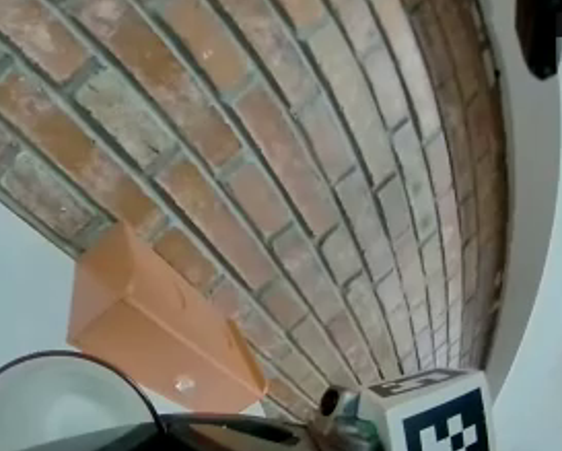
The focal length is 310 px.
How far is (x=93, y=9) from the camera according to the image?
22.8 cm

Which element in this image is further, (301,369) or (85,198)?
(301,369)

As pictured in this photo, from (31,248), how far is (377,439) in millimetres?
320

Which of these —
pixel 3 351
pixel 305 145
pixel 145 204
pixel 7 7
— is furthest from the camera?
pixel 305 145

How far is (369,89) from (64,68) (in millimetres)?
358

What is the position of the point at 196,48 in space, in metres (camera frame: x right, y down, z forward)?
(-0.072, -0.180, 0.293)

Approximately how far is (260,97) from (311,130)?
0.080 m

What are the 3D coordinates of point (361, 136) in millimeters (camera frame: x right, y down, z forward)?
(109, -117, 440)

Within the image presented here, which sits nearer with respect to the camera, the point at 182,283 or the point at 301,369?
the point at 182,283

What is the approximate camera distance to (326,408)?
0.186m

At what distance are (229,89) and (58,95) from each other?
0.174 metres

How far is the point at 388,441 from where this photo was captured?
0.130 metres

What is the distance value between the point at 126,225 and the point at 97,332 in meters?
0.144

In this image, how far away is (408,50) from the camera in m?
0.429

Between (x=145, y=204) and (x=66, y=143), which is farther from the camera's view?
(x=145, y=204)

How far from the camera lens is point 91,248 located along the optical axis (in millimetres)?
298

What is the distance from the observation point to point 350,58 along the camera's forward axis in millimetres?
388

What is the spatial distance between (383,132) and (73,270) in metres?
0.442

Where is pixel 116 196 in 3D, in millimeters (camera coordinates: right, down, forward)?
(-172, -36, 303)

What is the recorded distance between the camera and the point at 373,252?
55.2 centimetres

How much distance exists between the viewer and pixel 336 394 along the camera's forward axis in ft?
0.610

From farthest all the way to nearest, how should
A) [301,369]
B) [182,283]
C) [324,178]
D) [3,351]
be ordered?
[301,369]
[324,178]
[182,283]
[3,351]

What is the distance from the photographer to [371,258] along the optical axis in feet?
1.821
